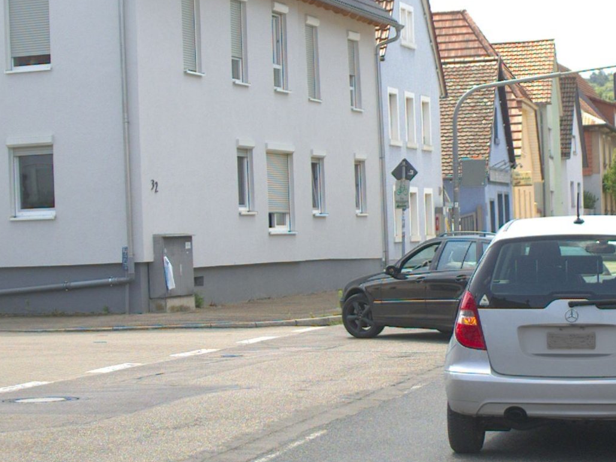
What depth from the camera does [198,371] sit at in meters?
22.4

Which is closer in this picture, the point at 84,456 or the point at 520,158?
the point at 84,456

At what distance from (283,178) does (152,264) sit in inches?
266

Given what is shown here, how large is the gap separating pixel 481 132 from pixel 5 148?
102ft

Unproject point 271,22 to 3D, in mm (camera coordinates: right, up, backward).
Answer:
(-746, 4202, -41674)

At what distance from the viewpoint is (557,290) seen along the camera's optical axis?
1309 cm

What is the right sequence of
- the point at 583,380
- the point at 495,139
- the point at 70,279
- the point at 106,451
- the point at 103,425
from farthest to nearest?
the point at 495,139 → the point at 70,279 → the point at 103,425 → the point at 106,451 → the point at 583,380

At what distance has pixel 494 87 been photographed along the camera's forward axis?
221 ft

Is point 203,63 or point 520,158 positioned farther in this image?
point 520,158

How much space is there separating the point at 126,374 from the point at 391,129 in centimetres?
2828

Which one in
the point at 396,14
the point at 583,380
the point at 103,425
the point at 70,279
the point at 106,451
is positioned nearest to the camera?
the point at 583,380

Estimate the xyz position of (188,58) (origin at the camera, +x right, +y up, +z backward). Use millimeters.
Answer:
(-2178, 3102, -37275)

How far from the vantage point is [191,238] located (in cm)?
3655

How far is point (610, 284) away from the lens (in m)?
13.2

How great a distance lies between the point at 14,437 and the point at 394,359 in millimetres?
9484

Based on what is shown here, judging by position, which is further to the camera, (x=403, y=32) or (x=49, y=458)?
(x=403, y=32)

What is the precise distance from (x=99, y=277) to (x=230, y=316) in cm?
293

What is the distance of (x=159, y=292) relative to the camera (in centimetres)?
3607

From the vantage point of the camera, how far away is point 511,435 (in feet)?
44.6

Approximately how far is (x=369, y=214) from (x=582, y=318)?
115ft

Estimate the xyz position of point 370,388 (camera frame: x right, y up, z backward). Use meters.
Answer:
(0.59, -1.50, -19.62)

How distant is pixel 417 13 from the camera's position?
179ft

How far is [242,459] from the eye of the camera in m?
13.8
